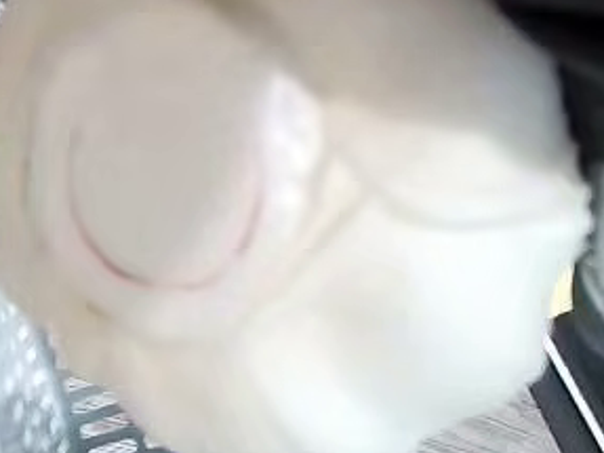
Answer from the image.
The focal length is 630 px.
* **real distance the cabbage seen at (247, 169) to the surface at (295, 382) (millimeters):** 27
* **real distance the surface at (434, 110) to the surface at (123, 308) (millimeters):** 44
* **camera depth of the cabbage seen at (247, 169) (millimeters):** 70
* **the surface at (295, 382) depth (millimeters):** 78
* **range the surface at (160, 390) to the surface at (78, 308) (millimeters):** 15
* **the surface at (78, 308) distance from lens (millimeters):** 82
* **camera-to-surface at (123, 308) distance (millimeters):** 79
